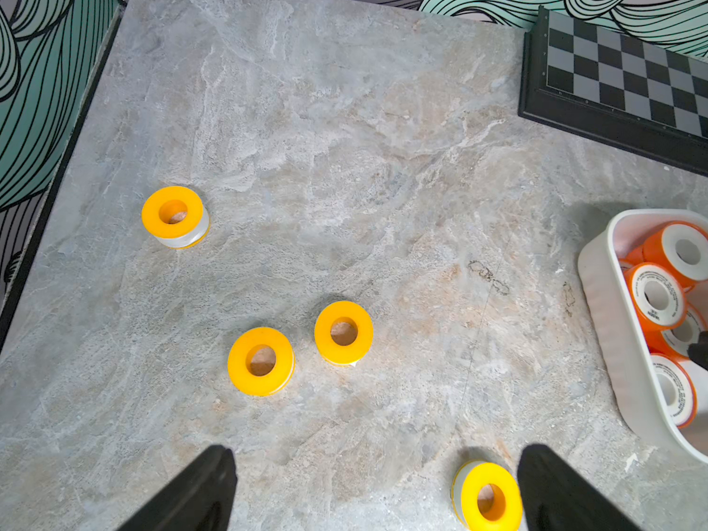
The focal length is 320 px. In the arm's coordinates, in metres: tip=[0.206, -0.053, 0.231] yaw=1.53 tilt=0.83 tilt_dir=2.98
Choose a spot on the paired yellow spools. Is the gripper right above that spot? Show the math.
Paired yellow spools: pixel (261, 362)
Spot straight below the gripper: (346, 417)
Gap right in the image ≈ -0.088 m
Gap up in the image ≈ 0.049 m
Image right, in the arm's axes = (cos(yaw), sin(yaw)) = (cos(1.53), sin(1.53)) = (0.041, 0.999)
Image up, in the arm's axes = (-sin(yaw), cos(yaw)) = (-0.999, 0.041)
Move = gap right * image right + gap up * image up = -0.088 * (0.041, 0.999) + 0.049 * (-0.999, 0.041) = (-0.053, -0.086) m
New position = tip + move = (0.206, -0.053) + (-0.053, -0.086) = (0.153, -0.139) m
Length of the move = sqrt((-0.053)^2 + (-0.086)^2) = 0.101 m
Lined up (within 0.02 m)? 0.101 >= 0.02, so no
